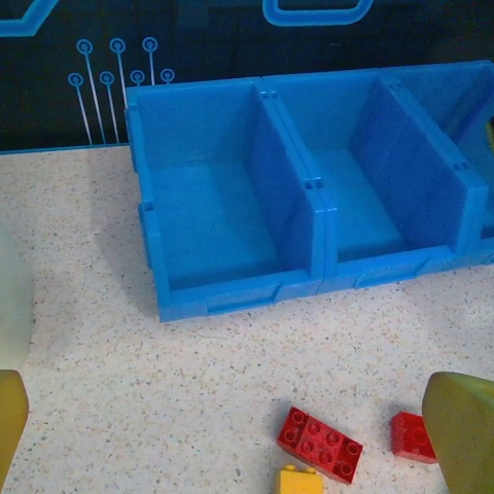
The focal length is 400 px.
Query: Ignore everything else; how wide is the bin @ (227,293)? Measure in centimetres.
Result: 15.0 centimetres
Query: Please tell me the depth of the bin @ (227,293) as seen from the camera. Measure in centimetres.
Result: 35.5 centimetres
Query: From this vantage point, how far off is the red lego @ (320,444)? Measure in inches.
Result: 12.6 inches
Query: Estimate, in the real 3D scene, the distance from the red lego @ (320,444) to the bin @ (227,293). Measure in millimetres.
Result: 143 millimetres
